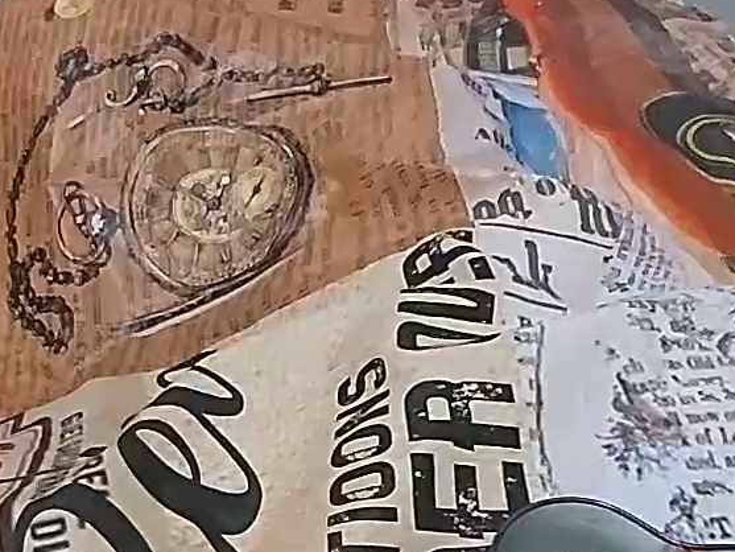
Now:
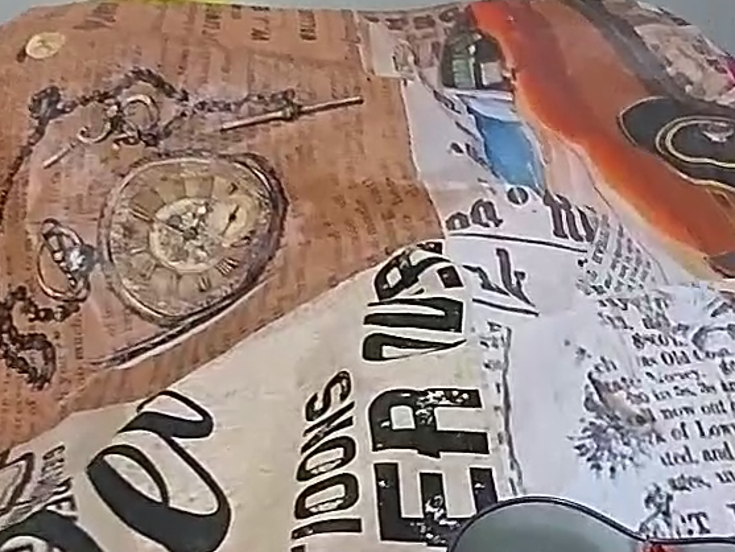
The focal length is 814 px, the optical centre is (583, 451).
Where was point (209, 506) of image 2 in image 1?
[240, 486]
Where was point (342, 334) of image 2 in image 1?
[375, 320]
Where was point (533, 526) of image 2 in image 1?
[572, 525]
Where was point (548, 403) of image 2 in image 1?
[578, 402]
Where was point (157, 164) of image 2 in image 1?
[183, 131]
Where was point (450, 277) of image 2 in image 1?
[481, 268]
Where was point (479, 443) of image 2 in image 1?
[511, 437]
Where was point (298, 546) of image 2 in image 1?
[335, 532]
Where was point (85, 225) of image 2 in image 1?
[108, 189]
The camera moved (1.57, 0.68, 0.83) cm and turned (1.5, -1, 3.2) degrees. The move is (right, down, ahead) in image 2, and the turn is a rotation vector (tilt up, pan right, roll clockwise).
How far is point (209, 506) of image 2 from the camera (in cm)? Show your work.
Match in image 1: (240, 486)
Lens distortion: too large to triangulate
Depth ≈ 26.7 cm
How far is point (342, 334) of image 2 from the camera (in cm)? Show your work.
Match in image 1: (375, 320)
Lens distortion: too large to triangulate
Depth ≈ 31.5 cm
